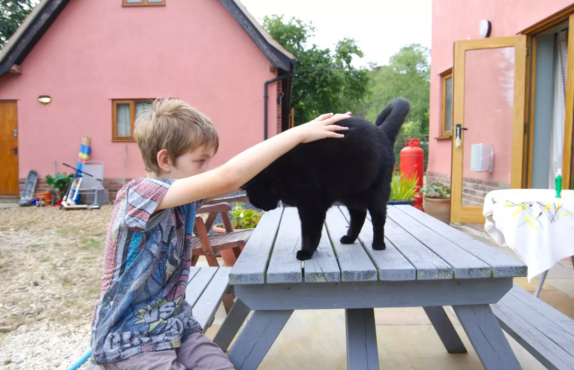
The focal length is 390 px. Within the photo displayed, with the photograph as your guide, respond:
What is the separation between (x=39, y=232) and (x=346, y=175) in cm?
509

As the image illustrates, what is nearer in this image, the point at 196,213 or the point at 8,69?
the point at 196,213

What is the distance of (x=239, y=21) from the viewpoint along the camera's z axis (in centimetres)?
757

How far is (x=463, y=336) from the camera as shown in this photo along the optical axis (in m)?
2.20

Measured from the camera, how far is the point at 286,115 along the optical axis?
13.0 m

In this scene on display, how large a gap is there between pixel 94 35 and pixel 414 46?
21.0 metres

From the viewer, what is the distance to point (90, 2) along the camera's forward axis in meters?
7.94

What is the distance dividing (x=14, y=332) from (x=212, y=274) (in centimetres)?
125

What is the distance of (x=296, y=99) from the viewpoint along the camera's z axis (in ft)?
52.0

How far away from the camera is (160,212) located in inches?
46.8

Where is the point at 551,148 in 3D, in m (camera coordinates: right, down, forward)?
(3.01, -0.42, 4.41)

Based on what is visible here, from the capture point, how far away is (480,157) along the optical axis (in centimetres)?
466

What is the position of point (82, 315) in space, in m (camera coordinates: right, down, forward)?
(-1.32, 0.84, 2.51)

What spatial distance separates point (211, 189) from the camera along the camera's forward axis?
1.09 metres

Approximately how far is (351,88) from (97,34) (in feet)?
36.9

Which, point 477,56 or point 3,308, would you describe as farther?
point 477,56

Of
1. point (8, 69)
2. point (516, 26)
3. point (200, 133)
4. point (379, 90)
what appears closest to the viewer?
point (200, 133)

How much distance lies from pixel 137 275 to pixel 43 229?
507cm

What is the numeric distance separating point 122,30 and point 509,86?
23.6ft

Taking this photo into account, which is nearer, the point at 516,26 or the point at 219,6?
the point at 516,26

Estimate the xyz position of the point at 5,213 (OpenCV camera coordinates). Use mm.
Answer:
(-4830, 483, 6664)

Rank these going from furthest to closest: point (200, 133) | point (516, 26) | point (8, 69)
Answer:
point (8, 69), point (516, 26), point (200, 133)

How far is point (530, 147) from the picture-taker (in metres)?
4.37
